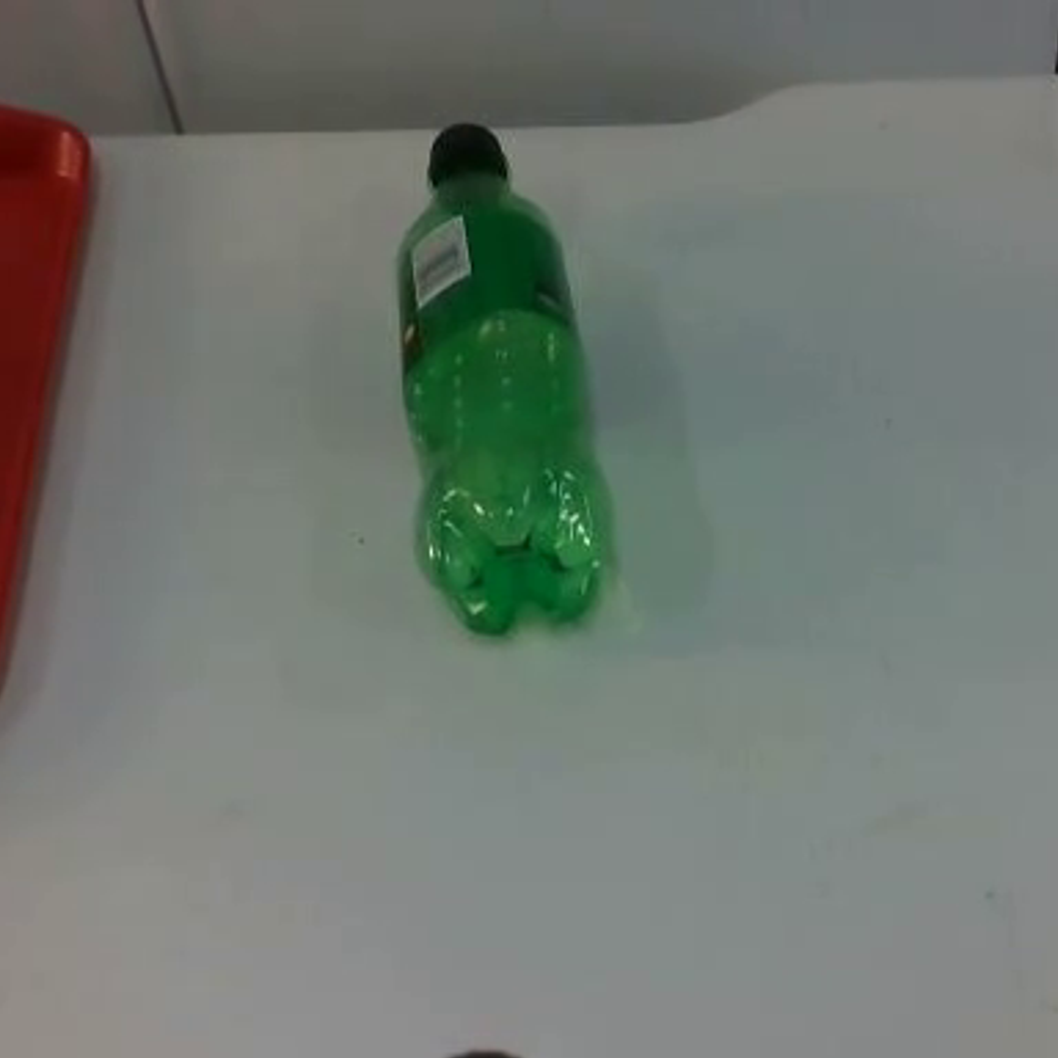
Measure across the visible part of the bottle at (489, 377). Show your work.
Physical size ≈ 6.1 cm
Edges: (403, 387), (581, 368)
Size in pixels = sqrt((581 - 403)^2 + (387 - 368)^2) = 179 px
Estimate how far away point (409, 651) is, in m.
0.54
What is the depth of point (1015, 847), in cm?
46.7
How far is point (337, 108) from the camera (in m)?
0.78
